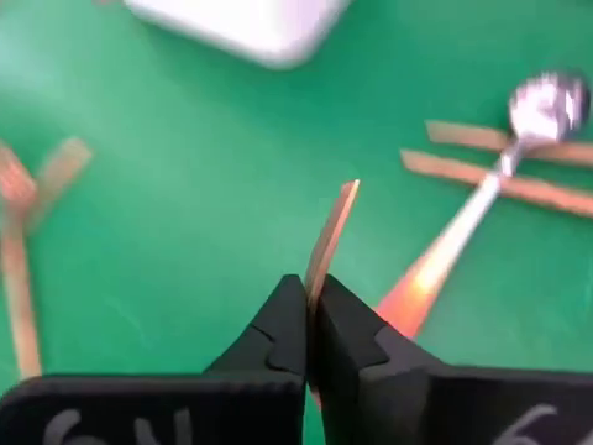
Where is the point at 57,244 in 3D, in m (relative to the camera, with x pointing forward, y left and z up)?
(0.250, 0.156, -0.014)

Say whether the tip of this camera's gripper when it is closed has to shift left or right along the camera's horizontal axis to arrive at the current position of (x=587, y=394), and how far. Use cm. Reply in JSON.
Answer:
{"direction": "right", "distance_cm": 2.3}

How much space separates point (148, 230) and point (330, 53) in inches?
6.36

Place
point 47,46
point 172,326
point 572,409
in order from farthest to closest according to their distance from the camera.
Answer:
point 47,46 → point 172,326 → point 572,409

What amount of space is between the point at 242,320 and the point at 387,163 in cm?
11.5

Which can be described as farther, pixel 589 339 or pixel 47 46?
pixel 47 46

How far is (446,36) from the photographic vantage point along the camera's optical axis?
0.815ft

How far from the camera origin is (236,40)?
0.907 ft

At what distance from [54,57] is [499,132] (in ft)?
1.119

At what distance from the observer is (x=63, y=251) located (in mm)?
247

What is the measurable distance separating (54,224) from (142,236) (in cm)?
7.0

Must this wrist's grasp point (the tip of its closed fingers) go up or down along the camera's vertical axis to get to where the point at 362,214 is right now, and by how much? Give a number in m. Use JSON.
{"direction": "up", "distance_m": 0.023}

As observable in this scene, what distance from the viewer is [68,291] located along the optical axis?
23.5cm

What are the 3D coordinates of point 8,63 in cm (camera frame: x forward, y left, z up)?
(33.5, 25.7, 14.1)

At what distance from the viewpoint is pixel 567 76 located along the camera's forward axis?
0.221 metres

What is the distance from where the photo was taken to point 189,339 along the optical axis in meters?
0.209

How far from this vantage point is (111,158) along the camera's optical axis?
268mm

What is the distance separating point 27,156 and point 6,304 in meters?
0.114

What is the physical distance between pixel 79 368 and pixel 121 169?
12.7 centimetres

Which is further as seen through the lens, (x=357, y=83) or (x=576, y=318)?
(x=357, y=83)

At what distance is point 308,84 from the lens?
25.7 cm

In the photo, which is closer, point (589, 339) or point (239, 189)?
point (589, 339)

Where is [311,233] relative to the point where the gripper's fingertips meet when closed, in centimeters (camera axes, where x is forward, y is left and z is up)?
(10.8, -0.6, 1.3)

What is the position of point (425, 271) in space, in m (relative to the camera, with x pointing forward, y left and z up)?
(0.194, -0.060, -0.023)

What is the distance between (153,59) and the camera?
296 mm

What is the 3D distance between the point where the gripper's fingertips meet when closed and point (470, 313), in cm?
11.2

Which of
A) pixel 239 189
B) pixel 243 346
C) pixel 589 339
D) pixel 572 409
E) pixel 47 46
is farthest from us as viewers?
pixel 47 46
